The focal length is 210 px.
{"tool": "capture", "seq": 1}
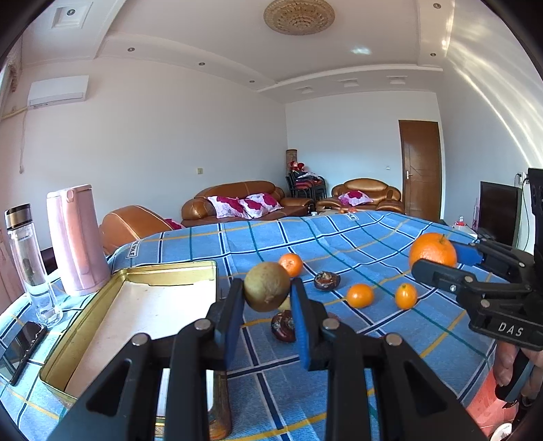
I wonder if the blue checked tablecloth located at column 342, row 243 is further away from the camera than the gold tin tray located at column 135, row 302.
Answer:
Yep.
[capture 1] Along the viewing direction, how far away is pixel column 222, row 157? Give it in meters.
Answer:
Pixel column 222, row 157 sits about 3.25 m away.
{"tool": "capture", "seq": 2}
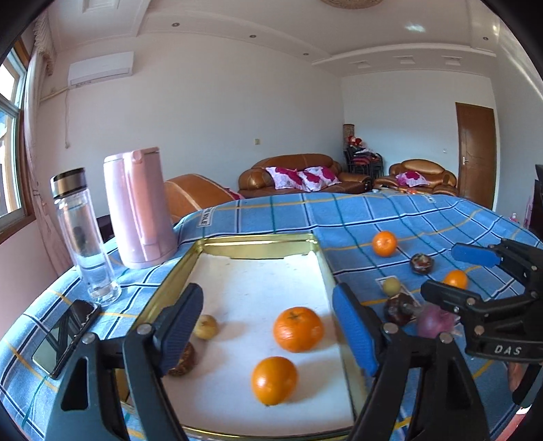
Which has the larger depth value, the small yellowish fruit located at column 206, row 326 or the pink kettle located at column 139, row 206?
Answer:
The pink kettle, by depth.
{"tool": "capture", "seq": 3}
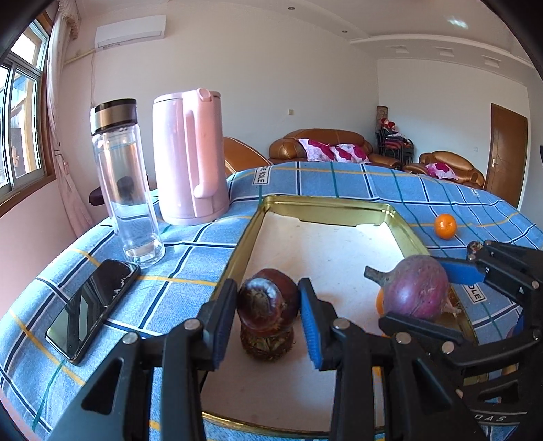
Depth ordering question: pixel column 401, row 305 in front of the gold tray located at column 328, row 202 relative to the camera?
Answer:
Yep.
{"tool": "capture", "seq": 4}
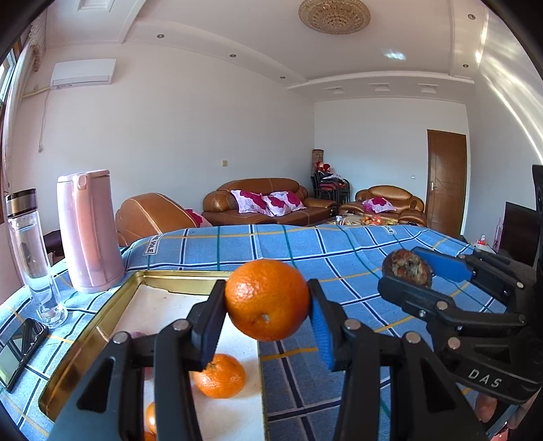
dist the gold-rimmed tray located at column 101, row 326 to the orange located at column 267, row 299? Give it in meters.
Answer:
Estimated: 0.24 m.
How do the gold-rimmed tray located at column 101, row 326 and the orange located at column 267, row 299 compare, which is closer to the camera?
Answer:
The orange is nearer the lens.
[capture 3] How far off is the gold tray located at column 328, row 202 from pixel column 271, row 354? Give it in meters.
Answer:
Close to 0.23 m.
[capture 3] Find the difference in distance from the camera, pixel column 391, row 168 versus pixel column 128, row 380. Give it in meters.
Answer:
Pixel column 391, row 168 is 2.83 m farther back.
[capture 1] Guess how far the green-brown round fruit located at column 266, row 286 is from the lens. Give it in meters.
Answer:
The green-brown round fruit located at column 266, row 286 sits about 0.11 m away.
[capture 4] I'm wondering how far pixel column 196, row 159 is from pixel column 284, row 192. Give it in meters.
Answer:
1.39 m
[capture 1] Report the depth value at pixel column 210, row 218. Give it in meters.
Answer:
2.49 m from the camera.
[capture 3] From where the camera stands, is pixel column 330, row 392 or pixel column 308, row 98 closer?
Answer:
Closer: pixel column 330, row 392
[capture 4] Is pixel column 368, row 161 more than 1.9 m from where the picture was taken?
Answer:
Yep.
